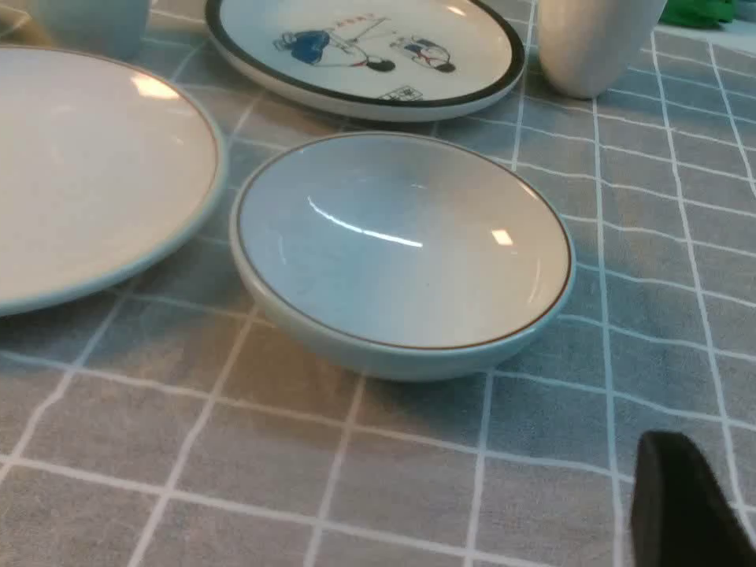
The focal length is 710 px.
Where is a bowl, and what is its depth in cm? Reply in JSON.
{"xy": [404, 252], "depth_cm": 31.5}
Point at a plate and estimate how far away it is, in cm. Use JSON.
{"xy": [64, 172], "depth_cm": 30.5}
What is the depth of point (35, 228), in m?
0.281
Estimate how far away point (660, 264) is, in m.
0.362
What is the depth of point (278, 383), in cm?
26.2
